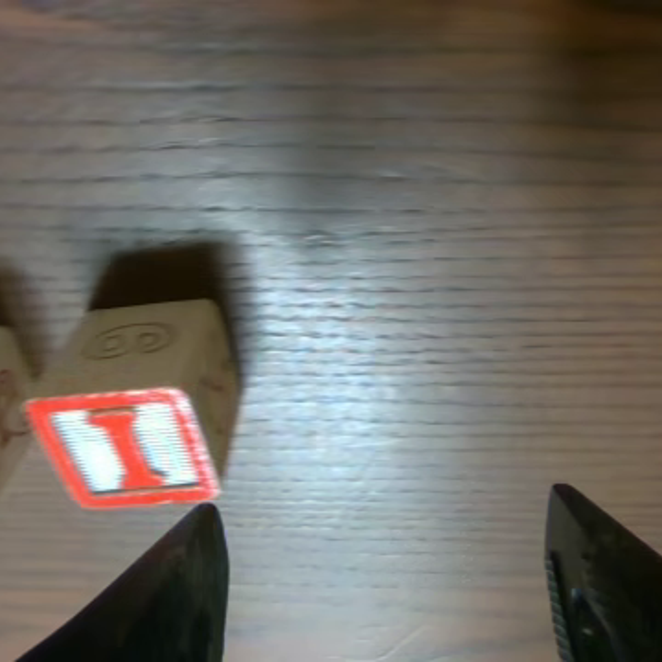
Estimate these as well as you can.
> Across, is the red-framed cube seen at (x=124, y=444) bigger than 4 centimetres?
No.
> Please tell me the depth of the red-framed cube seen at (x=124, y=444) as seen from the camera. Use a full sentence.
In this image, the depth of the red-framed cube seen at (x=124, y=444) is roughly 11.0 centimetres.
